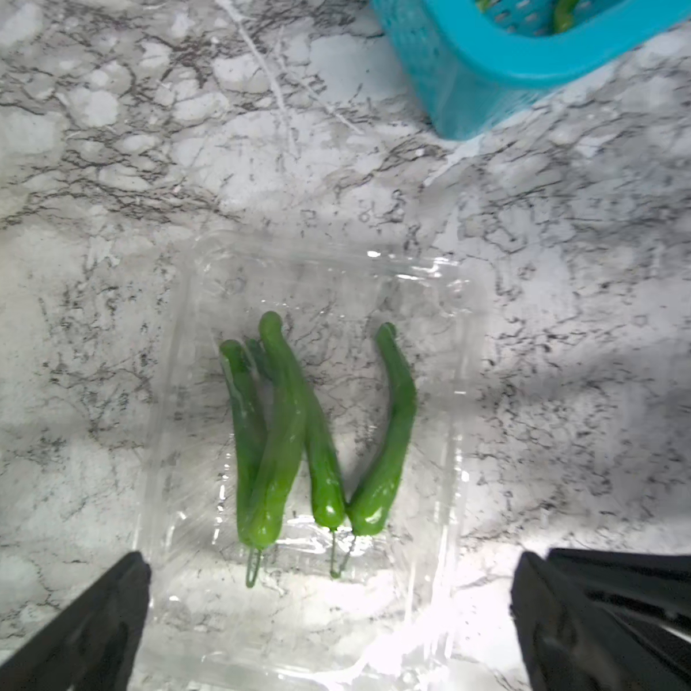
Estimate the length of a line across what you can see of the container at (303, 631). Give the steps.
Real span ≈ 17.2 cm
Opposite edges: (152, 453), (460, 486)
Span in the image = sqrt((460 - 152)^2 + (486 - 453)^2) = 310 px
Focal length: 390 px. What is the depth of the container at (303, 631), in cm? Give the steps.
Depth = focal length * real span / span in the image = 390 * 17.2 / 310 = 21.6 cm
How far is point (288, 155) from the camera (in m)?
0.222
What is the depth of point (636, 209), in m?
0.213
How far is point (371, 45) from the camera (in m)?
0.224
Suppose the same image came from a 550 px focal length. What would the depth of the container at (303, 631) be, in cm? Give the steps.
Depth = focal length * real span / span in the image = 550 * 17.2 / 310 = 30.5 cm
